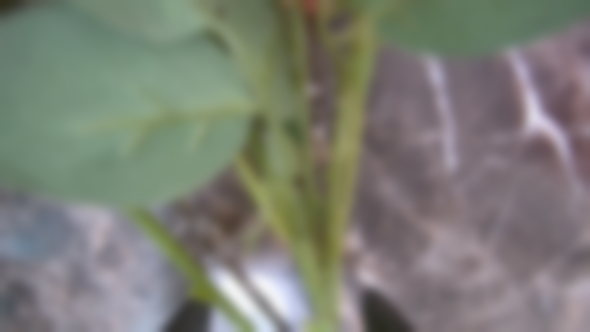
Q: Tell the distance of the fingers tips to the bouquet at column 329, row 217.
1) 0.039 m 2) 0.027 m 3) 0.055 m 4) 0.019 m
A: 1
